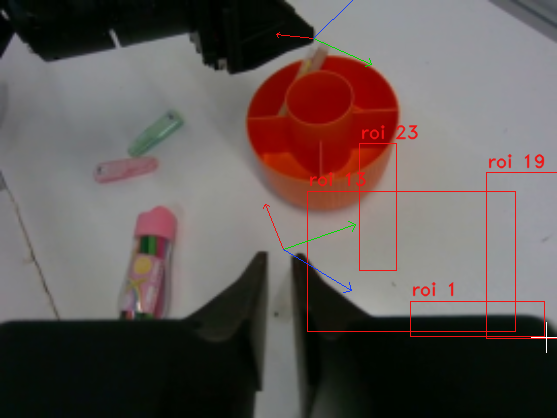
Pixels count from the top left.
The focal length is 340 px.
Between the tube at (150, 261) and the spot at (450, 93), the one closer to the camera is the tube at (150, 261).
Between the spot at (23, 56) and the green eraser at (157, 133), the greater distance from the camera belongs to the spot at (23, 56).
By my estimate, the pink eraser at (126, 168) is 17.6 inches from the camera.
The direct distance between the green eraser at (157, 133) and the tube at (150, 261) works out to 7.4 inches.
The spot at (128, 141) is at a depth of 18.7 inches.
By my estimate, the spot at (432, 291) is 13.6 inches from the camera.
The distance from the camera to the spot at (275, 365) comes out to 13.4 inches.
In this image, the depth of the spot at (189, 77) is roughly 19.8 inches.
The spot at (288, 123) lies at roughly 13.1 inches from the camera.
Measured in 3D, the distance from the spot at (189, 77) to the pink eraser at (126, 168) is 6.6 inches.
